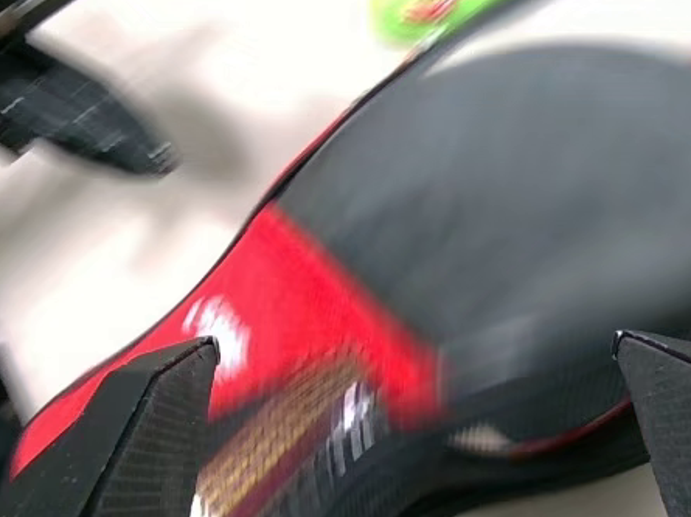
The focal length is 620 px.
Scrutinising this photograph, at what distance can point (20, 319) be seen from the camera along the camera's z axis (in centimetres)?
26.6

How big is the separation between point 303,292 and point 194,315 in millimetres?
38

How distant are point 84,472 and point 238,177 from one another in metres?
0.21

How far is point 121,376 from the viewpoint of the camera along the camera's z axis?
0.08m

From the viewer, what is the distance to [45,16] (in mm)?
233

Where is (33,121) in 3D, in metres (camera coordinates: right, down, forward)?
(-0.105, -0.046, 0.209)

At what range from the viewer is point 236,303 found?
18.7 centimetres

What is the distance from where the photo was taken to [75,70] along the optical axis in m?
0.22

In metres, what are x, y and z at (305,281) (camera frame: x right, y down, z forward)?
(-0.012, 0.007, 0.183)

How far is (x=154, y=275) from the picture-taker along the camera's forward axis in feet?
0.83

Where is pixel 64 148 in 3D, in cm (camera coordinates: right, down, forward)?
(-9.4, -3.7, 20.8)

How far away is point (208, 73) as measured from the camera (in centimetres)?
30.9

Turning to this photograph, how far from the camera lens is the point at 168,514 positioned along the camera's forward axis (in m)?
0.08

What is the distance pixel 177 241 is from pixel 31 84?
7.8 cm

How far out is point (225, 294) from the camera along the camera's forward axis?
192 millimetres

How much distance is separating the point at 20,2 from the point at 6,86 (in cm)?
3.2
